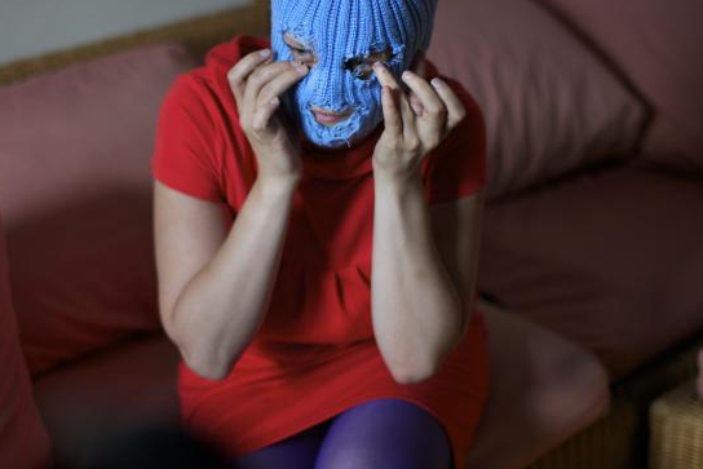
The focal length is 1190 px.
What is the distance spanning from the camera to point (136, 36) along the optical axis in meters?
2.10

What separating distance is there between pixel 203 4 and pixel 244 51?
81 centimetres

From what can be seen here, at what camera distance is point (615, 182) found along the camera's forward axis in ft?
7.81

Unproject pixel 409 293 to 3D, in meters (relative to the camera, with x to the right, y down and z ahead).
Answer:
(0.07, 0.07, 1.42)

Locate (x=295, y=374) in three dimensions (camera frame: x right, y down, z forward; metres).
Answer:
(-0.07, 0.18, 1.53)

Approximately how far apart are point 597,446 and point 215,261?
29.8 inches

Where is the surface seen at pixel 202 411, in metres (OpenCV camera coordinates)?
(-0.19, 0.23, 1.51)

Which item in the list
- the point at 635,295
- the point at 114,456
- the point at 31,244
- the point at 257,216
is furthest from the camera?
the point at 635,295

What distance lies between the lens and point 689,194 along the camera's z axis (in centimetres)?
232

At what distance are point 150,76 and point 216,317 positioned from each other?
2.15 ft

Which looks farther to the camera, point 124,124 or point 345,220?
point 124,124

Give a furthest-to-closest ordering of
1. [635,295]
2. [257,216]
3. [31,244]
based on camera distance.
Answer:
[635,295]
[31,244]
[257,216]

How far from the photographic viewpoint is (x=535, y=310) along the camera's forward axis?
200cm

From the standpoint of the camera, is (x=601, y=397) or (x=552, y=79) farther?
(x=552, y=79)

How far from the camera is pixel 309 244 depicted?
152 cm

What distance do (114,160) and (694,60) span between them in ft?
3.83

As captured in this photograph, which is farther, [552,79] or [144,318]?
[552,79]

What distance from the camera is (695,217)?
2226 millimetres

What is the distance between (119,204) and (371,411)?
54 cm

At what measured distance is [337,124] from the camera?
138cm

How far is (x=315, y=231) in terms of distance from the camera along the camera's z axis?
1.52 metres

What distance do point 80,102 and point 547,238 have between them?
87 cm

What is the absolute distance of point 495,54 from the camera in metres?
2.29
